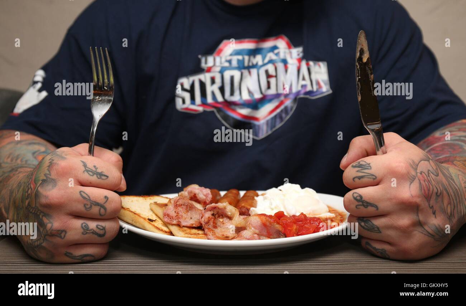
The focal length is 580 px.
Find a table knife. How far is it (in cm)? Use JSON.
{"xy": [368, 94], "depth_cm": 69.5}
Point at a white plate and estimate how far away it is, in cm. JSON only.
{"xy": [245, 243], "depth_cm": 60.6}
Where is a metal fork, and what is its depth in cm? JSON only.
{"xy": [99, 94], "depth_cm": 72.9}
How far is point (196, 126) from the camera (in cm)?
106.6
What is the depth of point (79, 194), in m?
0.64
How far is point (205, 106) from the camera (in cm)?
106.1
